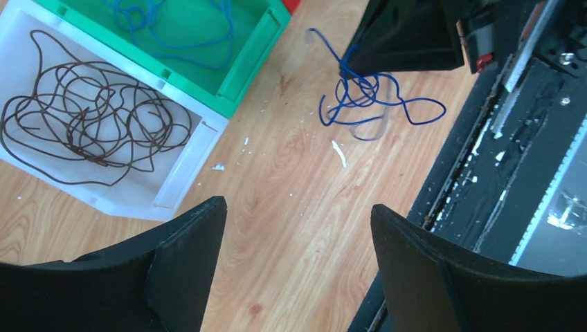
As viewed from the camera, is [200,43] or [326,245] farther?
[326,245]

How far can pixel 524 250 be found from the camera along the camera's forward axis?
384 millimetres

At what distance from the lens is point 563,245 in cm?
39.0

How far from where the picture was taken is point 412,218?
0.369 metres

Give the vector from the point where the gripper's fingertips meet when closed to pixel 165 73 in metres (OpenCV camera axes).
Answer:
(-0.108, -0.097, 0.093)

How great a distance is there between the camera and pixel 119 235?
12.82 inches

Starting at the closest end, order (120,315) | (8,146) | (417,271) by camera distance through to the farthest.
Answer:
(120,315)
(417,271)
(8,146)

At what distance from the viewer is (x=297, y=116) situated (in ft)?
1.107

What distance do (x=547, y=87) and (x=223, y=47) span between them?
1.298 feet

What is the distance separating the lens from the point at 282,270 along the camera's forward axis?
1.153 feet

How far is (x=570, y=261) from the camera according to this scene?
39.3cm

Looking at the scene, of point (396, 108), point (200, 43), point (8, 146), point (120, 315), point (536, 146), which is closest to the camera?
point (120, 315)

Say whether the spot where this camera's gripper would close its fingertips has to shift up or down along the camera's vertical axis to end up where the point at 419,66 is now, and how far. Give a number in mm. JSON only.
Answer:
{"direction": "up", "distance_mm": 85}

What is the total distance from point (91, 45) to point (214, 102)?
0.102 m

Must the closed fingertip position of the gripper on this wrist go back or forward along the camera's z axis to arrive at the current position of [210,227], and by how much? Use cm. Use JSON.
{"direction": "back", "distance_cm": 2.6}

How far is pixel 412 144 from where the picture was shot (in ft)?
1.171

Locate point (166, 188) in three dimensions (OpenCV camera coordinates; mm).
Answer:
(-126, 18, 284)

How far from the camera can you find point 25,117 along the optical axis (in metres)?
0.267

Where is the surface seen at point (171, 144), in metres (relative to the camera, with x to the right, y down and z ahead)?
(-0.136, -0.027, 0.317)

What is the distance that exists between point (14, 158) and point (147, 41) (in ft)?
0.525

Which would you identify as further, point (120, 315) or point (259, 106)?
point (259, 106)

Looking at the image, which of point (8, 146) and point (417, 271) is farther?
point (8, 146)

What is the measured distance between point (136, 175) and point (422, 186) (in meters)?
0.326

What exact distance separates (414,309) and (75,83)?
349 mm

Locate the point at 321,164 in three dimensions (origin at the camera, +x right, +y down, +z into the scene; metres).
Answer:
(0.026, -0.006, 0.346)

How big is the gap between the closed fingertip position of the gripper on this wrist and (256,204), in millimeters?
198

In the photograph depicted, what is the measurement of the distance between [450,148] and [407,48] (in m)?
0.231
